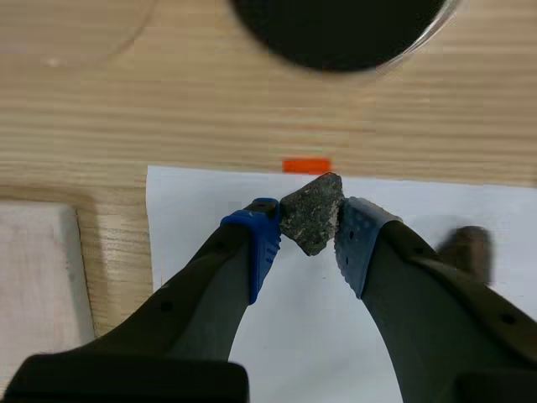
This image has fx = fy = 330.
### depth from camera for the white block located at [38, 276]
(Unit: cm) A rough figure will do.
14 cm

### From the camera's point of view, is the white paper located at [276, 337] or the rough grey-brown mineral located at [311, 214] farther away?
The white paper

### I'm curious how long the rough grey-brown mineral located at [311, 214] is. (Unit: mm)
33 mm

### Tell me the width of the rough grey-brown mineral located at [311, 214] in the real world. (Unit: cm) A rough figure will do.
2 cm

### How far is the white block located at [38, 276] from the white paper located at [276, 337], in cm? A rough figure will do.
11 cm

